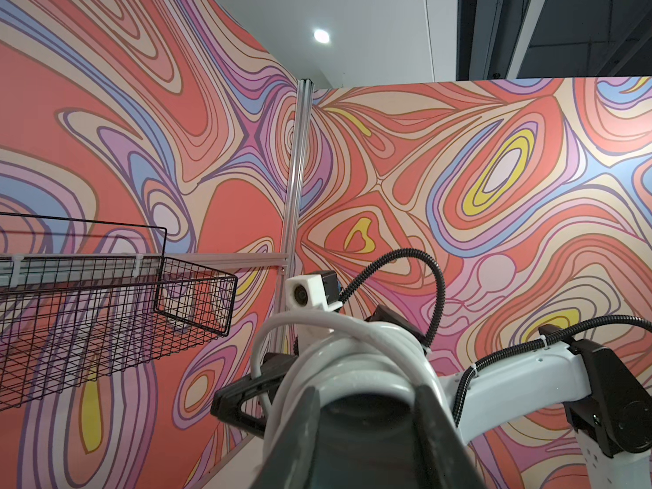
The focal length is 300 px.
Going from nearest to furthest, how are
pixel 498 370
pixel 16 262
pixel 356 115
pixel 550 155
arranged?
pixel 498 370 → pixel 16 262 → pixel 550 155 → pixel 356 115

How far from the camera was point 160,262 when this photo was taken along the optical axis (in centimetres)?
52.2

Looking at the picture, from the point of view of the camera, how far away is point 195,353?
672 mm

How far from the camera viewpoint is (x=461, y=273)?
0.715 meters

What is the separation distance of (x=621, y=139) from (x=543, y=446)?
2.269 feet

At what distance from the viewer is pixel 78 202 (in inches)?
18.18

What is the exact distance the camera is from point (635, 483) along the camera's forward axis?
12.58 inches

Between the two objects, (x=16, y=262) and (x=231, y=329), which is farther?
(x=231, y=329)

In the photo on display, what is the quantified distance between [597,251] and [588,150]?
8.75 inches

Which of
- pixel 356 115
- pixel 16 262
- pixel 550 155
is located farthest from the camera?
pixel 356 115

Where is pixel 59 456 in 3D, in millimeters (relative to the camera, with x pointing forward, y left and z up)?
(472, 368, -277)

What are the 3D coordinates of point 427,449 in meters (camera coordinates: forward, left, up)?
(0.066, -0.024, -0.044)

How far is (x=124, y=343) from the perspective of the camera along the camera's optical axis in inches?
21.21

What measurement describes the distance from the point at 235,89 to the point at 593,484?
904mm

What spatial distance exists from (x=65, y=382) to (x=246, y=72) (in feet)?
2.086

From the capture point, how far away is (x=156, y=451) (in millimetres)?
606

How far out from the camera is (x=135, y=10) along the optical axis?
1.644ft

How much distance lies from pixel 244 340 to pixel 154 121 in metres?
0.510

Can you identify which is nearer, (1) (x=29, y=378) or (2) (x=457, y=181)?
(1) (x=29, y=378)

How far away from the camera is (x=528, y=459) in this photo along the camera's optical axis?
0.651 metres

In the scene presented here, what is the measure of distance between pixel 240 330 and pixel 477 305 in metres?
0.602

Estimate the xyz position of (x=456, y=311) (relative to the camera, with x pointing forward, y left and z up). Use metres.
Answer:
(0.718, -0.336, -0.160)

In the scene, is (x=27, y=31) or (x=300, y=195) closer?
(x=27, y=31)
